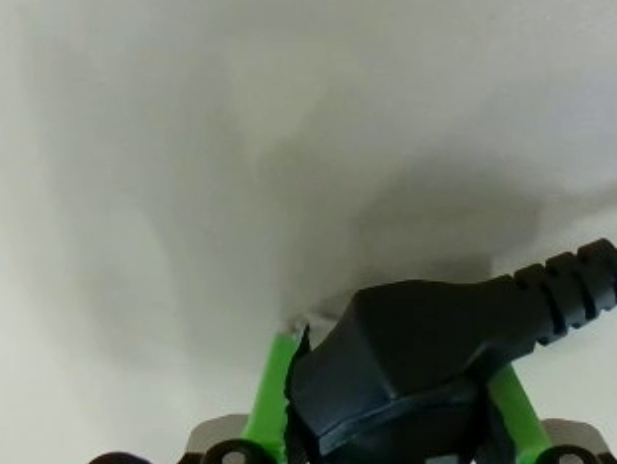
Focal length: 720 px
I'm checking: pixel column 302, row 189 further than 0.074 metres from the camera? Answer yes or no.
Yes

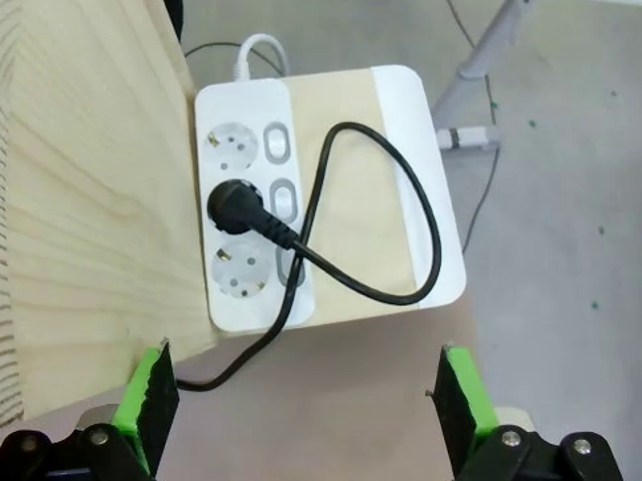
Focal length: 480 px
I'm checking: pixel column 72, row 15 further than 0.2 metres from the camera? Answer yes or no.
No

